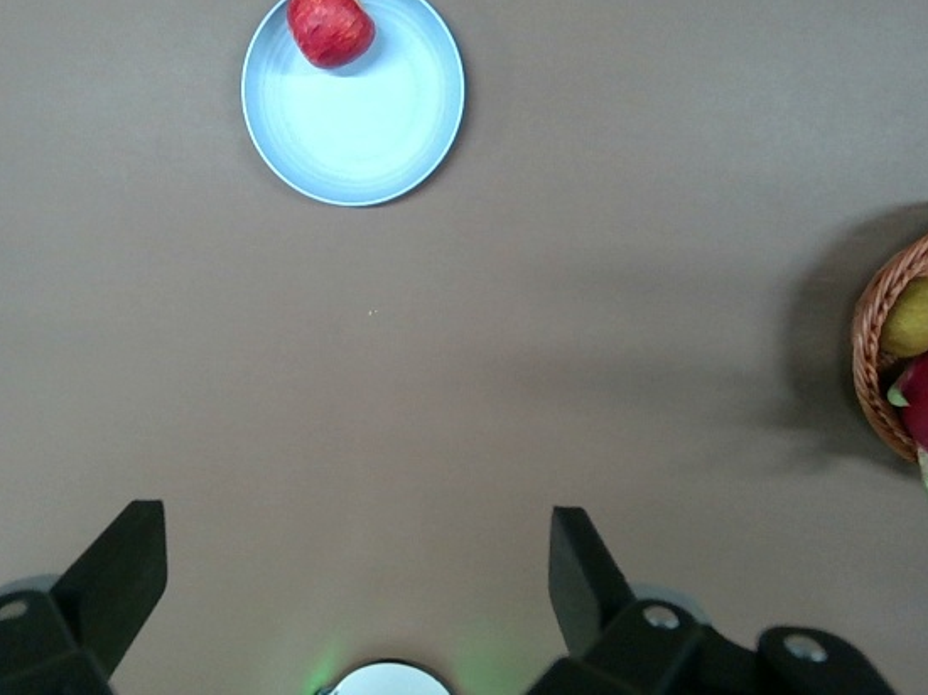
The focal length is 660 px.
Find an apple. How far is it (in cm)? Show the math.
Position in the image: (333, 29)
Opposite edges: (297, 43), (356, 1)
Size in pixels = sqrt((356 - 297)**2 + (43 - 1)**2) = 72 px
Real size ~ 5.8 cm
Distance from the camera = focal length * real size / size in pixels = 660 * 5.8 / 72 = 53.2 cm
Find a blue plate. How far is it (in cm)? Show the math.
Position in the image: (355, 134)
Opposite edges: (242, 89), (463, 89)
Size in pixels = 463 - 242 = 221 px
Real size ~ 19.7 cm
Distance from the camera = focal length * real size / size in pixels = 660 * 19.7 / 221 = 58.8 cm
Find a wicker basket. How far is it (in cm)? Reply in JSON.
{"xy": [876, 370], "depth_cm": 56.0}
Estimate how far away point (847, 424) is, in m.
0.622
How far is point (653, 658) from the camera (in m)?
0.094
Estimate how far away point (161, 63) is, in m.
0.606
